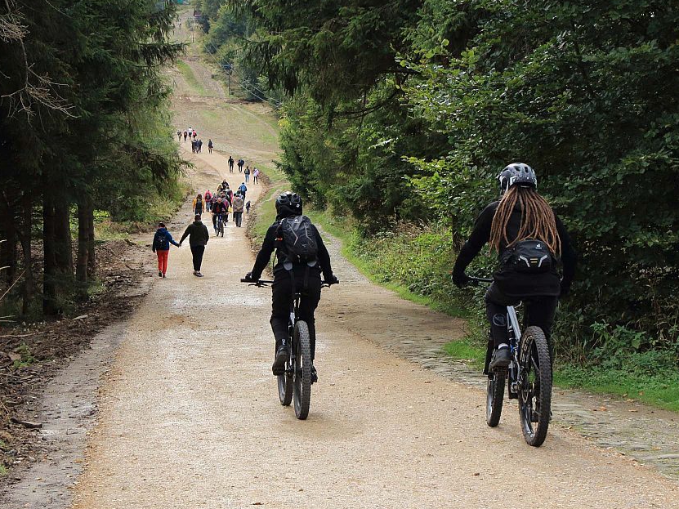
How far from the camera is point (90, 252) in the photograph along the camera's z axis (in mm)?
25414

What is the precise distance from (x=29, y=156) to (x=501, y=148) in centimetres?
796

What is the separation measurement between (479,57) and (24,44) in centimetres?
703

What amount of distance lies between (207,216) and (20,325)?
119 feet

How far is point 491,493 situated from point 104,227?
3661 cm

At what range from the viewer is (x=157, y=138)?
30657 mm

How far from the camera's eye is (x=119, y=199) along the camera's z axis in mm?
21165

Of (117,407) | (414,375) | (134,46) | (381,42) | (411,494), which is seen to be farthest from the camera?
(134,46)

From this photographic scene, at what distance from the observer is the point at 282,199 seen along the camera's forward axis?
7.59 metres

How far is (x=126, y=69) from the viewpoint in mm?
16170

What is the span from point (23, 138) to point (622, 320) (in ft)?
31.5

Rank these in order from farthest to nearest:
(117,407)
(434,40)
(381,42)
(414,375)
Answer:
(381,42) → (434,40) → (414,375) → (117,407)

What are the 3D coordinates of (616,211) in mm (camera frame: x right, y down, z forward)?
(2900, -453, 8719)

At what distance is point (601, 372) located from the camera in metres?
8.68

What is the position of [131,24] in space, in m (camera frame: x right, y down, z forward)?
(-4.26, -4.70, 17.15)

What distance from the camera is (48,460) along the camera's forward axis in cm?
636

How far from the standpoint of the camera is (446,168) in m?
10.4

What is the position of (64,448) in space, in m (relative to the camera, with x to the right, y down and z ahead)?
(-2.18, 1.54, 6.66)

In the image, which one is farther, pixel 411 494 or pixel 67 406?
pixel 67 406

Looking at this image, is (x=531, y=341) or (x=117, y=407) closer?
(x=531, y=341)

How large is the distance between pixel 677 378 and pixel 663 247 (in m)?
1.35

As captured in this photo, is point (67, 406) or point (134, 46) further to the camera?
point (134, 46)

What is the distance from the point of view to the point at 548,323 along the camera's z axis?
625 cm
